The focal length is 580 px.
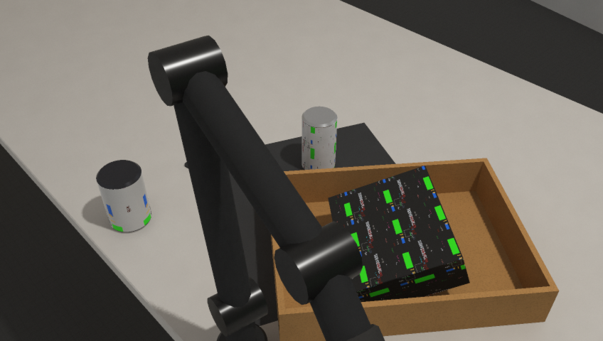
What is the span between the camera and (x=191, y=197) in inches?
42.45

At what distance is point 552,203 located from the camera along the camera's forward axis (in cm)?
106.7

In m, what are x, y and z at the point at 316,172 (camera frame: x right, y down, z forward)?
(0.027, 0.003, 1.019)

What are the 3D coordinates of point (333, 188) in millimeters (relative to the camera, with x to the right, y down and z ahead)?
(57, 33, 1047)

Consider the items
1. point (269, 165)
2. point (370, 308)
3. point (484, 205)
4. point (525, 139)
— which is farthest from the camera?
point (525, 139)

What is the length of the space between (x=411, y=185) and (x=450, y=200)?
0.16m

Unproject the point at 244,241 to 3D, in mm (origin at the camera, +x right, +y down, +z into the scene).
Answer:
(-99, 122, 995)

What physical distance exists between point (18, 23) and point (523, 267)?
145.4 cm

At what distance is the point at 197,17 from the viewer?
1647mm

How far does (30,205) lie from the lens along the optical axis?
6.605 feet

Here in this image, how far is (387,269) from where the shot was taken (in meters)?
0.84

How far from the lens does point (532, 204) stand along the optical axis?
3.495ft

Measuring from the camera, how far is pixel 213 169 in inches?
24.19

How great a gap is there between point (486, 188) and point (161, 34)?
3.195ft

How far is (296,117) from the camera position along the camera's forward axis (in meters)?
1.27

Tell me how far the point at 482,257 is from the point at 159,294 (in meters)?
0.53

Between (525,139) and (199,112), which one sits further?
(525,139)

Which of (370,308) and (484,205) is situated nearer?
(370,308)

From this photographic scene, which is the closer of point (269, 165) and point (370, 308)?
point (269, 165)

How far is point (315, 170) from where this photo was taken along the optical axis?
1.02 metres

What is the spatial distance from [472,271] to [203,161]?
537 mm

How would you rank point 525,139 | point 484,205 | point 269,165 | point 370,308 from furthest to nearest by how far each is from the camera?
1. point 525,139
2. point 484,205
3. point 370,308
4. point 269,165

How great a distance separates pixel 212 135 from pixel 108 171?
48.9 cm
